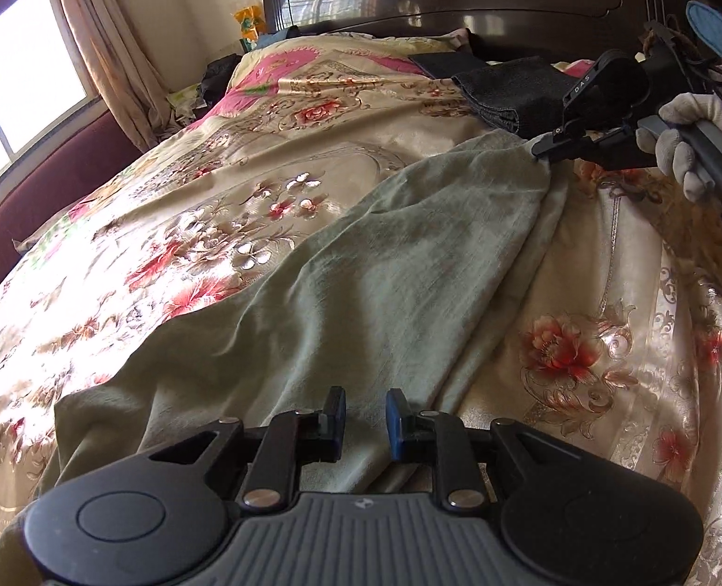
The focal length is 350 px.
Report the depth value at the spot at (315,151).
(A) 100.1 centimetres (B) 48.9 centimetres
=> B
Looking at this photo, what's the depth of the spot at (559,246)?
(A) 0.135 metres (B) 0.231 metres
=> B
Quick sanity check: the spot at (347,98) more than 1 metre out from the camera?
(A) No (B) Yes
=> A
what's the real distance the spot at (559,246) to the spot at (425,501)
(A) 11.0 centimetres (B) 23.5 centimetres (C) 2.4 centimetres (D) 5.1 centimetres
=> B
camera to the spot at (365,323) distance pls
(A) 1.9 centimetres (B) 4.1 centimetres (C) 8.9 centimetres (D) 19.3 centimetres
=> D
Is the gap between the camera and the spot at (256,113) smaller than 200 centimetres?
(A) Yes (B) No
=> A
